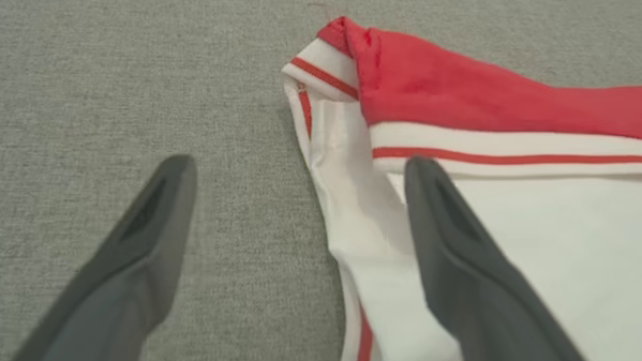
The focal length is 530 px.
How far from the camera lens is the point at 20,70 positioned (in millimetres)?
216

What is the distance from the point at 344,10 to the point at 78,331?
0.813 ft

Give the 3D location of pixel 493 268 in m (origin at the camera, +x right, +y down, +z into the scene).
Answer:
(0.026, 0.013, 0.080)

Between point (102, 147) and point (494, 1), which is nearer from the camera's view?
point (102, 147)

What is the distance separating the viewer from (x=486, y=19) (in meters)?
0.297

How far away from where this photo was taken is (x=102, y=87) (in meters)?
0.215

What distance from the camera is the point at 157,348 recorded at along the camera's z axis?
152mm

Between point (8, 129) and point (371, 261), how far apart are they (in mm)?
146

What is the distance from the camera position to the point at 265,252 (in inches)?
6.95

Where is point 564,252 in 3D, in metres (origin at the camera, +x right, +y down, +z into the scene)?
(0.081, 0.023, 0.180)

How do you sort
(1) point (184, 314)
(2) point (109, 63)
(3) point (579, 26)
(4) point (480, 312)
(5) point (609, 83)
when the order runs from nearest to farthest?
(4) point (480, 312)
(1) point (184, 314)
(2) point (109, 63)
(5) point (609, 83)
(3) point (579, 26)

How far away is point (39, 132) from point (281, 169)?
0.095 m

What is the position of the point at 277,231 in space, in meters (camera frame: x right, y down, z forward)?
(-0.014, 0.017, 0.182)

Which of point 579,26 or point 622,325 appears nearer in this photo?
point 622,325

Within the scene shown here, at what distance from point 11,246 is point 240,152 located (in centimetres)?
8.6

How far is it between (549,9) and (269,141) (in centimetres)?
21.4

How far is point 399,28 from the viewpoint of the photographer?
10.90 inches

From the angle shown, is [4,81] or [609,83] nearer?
[4,81]

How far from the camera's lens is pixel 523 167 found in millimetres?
189

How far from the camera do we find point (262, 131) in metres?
0.212

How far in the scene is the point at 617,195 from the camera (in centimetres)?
19.1

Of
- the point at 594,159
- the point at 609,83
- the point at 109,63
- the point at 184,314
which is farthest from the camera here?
the point at 609,83

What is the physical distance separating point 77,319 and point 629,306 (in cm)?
16.8
